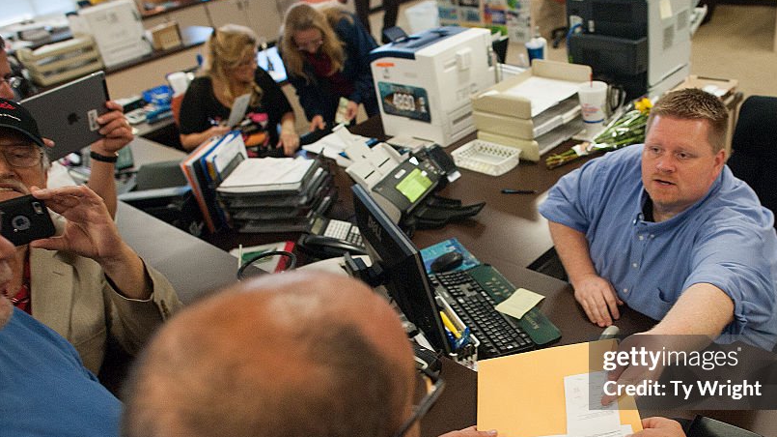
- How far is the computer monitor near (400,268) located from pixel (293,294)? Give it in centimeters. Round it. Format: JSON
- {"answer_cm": 64}
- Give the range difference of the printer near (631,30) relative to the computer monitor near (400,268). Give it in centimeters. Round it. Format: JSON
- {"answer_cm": 94}
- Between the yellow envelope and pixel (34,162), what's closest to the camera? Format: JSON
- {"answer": "yellow envelope"}
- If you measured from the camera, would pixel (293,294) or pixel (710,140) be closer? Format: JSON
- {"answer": "pixel (293,294)"}
